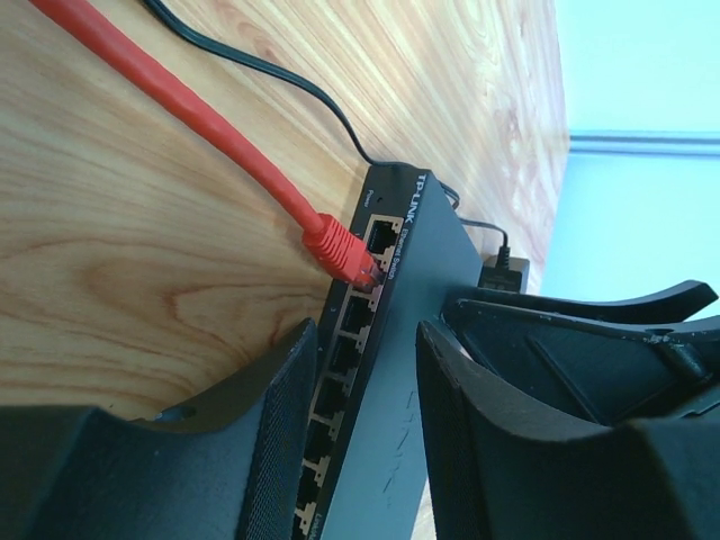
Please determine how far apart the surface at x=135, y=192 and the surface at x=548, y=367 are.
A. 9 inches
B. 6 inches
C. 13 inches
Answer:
B
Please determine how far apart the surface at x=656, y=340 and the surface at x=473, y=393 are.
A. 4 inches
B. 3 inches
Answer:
A
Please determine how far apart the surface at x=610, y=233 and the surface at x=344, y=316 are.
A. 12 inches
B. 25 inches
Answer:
B
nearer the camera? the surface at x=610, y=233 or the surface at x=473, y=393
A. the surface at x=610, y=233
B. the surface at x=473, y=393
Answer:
B
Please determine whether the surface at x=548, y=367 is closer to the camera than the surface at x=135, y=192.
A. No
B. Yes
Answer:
A
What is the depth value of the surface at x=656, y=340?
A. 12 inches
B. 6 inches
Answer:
B
